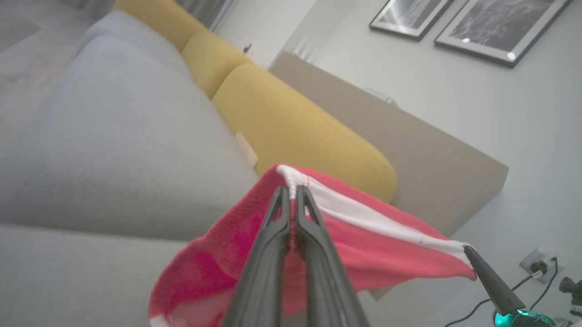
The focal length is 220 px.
[request] need distance the beige wall panel at (409, 136) to the garment at (386, 245)
A. 55 centimeters
B. 86 centimeters
C. 35 centimeters
[reply] B.
[request] Kindly provide the distance between point (332, 200) and point (209, 61).
A. 84 centimeters
B. 41 centimeters
C. 20 centimeters
D. 175 centimeters
[reply] D.
[request] which one is more distant the garment at (386, 245) or the beige wall panel at (409, 136)
A. the garment
B. the beige wall panel
[reply] B.
[request] Given point (388, 245) and point (96, 200), return the one farther from the camera.
A. point (388, 245)
B. point (96, 200)
[reply] B.
